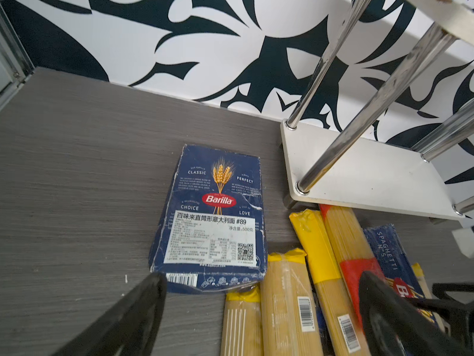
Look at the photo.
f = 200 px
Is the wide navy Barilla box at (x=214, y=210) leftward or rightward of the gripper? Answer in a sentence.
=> The answer is left.
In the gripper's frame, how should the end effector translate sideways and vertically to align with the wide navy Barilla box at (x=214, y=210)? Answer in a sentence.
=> You'd move 6.3 cm left and 9.2 cm down.
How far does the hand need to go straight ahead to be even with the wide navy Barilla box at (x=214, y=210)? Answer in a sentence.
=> It's 17.6 cm.
